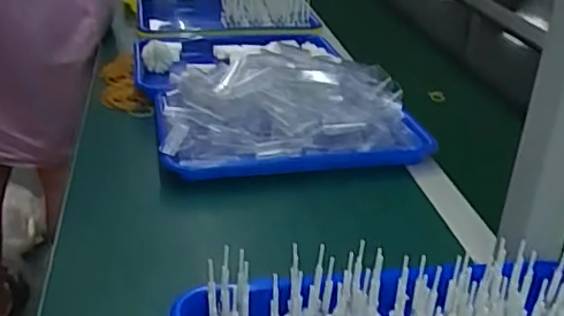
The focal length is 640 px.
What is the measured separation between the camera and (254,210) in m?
0.770

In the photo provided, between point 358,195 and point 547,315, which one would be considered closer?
point 547,315

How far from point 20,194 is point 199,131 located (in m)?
1.389

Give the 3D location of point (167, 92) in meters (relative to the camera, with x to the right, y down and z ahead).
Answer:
(-0.162, -0.092, 0.919)

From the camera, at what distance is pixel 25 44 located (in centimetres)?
114.2

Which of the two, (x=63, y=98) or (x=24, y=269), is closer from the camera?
(x=63, y=98)

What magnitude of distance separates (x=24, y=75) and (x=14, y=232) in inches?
31.03

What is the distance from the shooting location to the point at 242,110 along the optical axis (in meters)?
0.793

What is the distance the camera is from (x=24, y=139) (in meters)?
1.245

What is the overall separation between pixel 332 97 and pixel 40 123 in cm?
65.0

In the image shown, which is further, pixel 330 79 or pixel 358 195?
pixel 330 79

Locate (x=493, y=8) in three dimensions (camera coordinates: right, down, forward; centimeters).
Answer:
(66.1, -46.6, 199.9)

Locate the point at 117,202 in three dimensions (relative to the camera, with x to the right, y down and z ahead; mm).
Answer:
(-257, 71, 1011)

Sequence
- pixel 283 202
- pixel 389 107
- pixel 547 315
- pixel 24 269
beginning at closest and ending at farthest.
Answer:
pixel 547 315 < pixel 283 202 < pixel 389 107 < pixel 24 269

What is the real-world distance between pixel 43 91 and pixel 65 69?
0.064 metres

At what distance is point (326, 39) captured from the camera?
3.926ft

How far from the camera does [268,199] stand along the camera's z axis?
2.480ft

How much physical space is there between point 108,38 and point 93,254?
422mm

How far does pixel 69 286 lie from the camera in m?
1.089

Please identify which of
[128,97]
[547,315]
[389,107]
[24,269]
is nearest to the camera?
[547,315]

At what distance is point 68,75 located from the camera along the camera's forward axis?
45.92 inches

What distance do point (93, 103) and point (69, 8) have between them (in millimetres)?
278

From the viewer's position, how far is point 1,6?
43.76 inches
